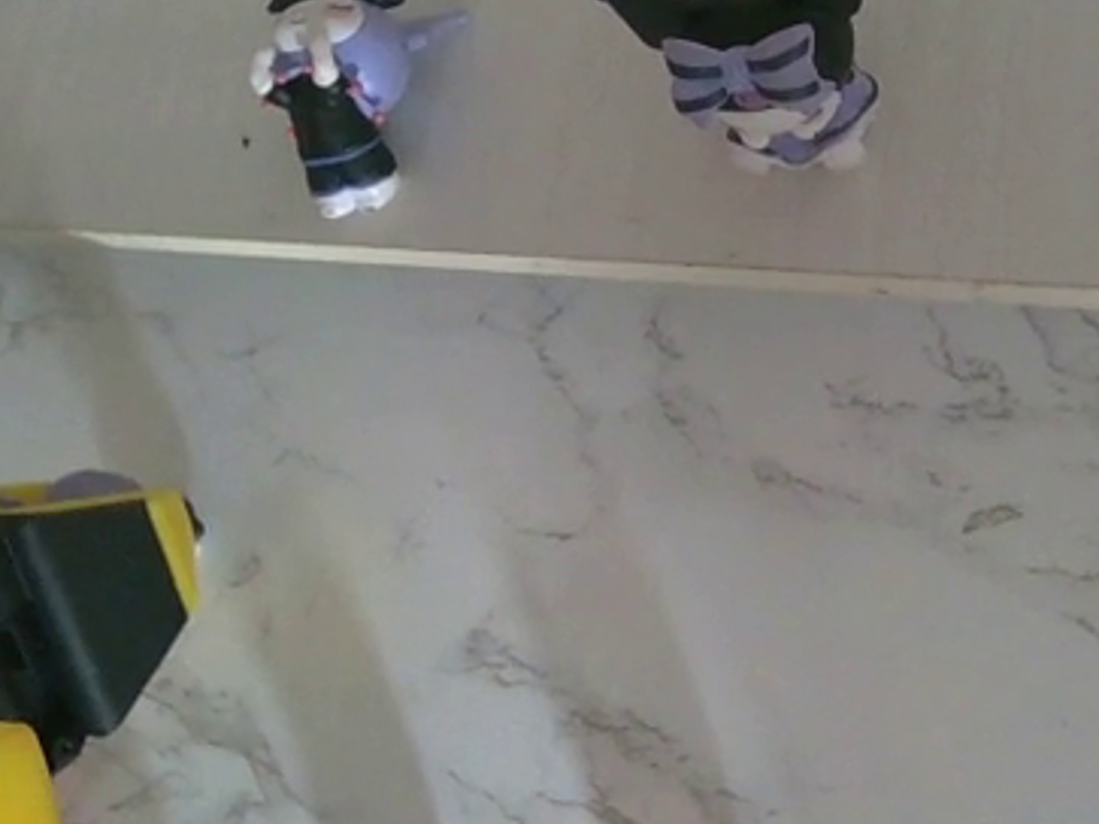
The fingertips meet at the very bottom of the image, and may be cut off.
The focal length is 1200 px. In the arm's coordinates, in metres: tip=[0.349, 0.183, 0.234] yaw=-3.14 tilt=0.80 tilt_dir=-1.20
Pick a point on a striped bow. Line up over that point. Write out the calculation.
Striped bow: at (770, 65)
Where the gripper would land: (959, 736)
Offset right in the image ~ -0.013 m
Offset up in the image ~ 0.121 m
Image right, in the arm's axes = (cos(yaw), sin(yaw)) = (cos(-3.14), sin(-3.14)) = (-1.000, -0.002)
Image up, in the arm's axes = (-sin(yaw), cos(yaw)) = (0.002, -1.000)
Move = offset right * image right + offset up * image up = -0.013 * (-1.000, -0.002) + 0.121 * (0.002, -1.000) = (0.013, -0.121) m
Target = tip + move = (0.349, 0.183) + (0.013, -0.121) = (0.362, 0.062) m
Distance to move = sqrt(0.013**2 + (-0.121)**2) = 0.122 m
Lined up to begin with (within 0.02 m)? 0.122 >= 0.02, so no
